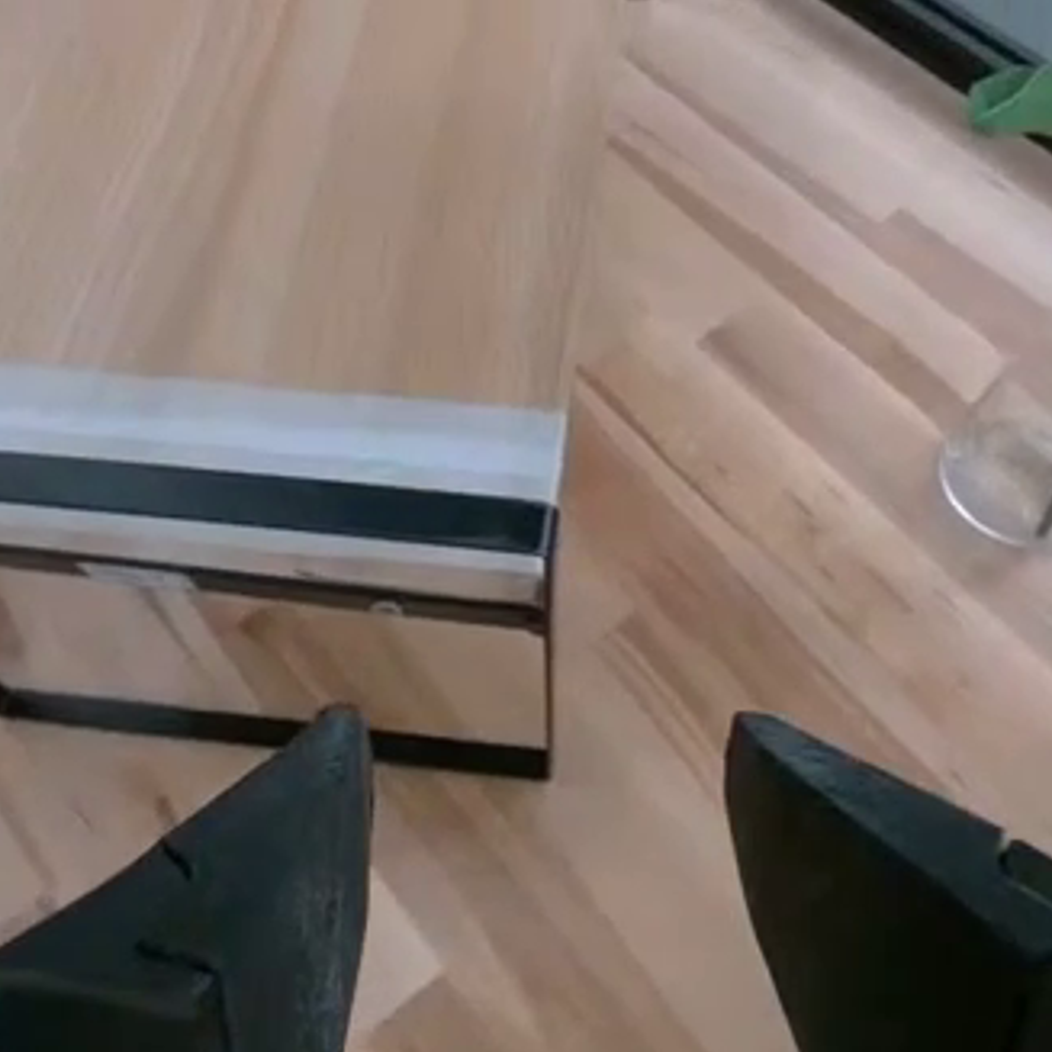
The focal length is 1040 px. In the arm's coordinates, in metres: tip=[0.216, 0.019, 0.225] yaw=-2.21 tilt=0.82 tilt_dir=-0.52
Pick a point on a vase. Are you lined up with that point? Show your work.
Vase: pixel (1043, 452)
Spot straight below the gripper: (597, 963)
Gap right in the image ≈ 0.158 m
Gap up in the image ≈ 0.156 m
Image right, in the arm's axes = (cos(yaw), sin(yaw)) = (cos(-2.21), sin(-2.21)) = (-0.597, -0.803)
Image up, in the arm's axes = (-sin(yaw), cos(yaw)) = (0.803, -0.597)
Move = gap right × image right + gap up × image up = 0.158 × (-0.597, -0.803) + 0.156 × (0.803, -0.597) = (0.031, -0.220) m
New position = tip + move = (0.216, 0.019) + (0.031, -0.220) = (0.247, -0.201) m
Length of the move = √(0.031² + (-0.220)²) = 0.222 m
Lined up (within 0.02 m)? 0.222 ≥ 0.02, so no
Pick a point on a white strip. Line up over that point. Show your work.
White strip: pixel (184, 423)
Spot straight below the gripper: (597, 963)
Gap right in the image ≈ -0.089 m
Gap up in the image ≈ 0.108 m
Image right, in the arm's axes = (cos(yaw), sin(yaw)) = (cos(-2.21), sin(-2.21)) = (-0.597, -0.803)
Image up, in the arm's axes = (-sin(yaw), cos(yaw)) = (0.803, -0.597)
Move = gap right × image right + gap up × image up = -0.089 × (-0.597, -0.803) + 0.108 × (0.803, -0.597) = (0.140, 0.007) m
New position = tip + move = (0.216, 0.019) + (0.140, 0.007) = (0.356, 0.026) m
Length of the move = √(0.140² + 0.007²) = 0.140 m
Lined up before moving (within 0.02 m)? 0.140 ≥ 0.02, so no
